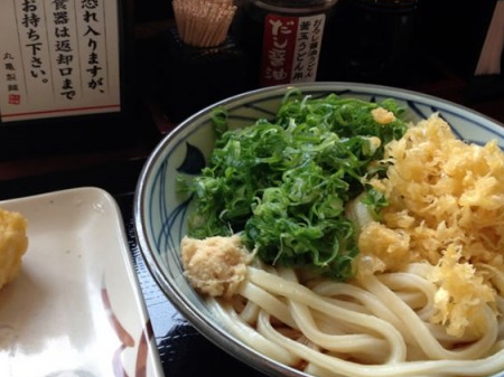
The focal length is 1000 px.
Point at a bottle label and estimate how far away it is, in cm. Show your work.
Position in the image: (290, 48)
Edge pixels: (273, 84), (307, 16)
Size in pixels = sqrt((307 - 273)**2 + (84 - 16)**2) = 76 px
Physical size ~ 4.9 cm
Depth = focal length * physical size / size in pixels = 1000 * 4.9 / 76 = 64.5 cm
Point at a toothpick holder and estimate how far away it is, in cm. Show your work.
Position in the image: (199, 75)
Edge pixels: (160, 94), (245, 55)
Size in pixels = sqrt((245 - 160)**2 + (94 - 55)**2) = 94 px
Physical size ~ 5.9 cm
Depth = focal length * physical size / size in pixels = 1000 * 5.9 / 94 = 62.8 cm
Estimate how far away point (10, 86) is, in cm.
58.9
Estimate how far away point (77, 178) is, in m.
0.62
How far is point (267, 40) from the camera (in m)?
0.64
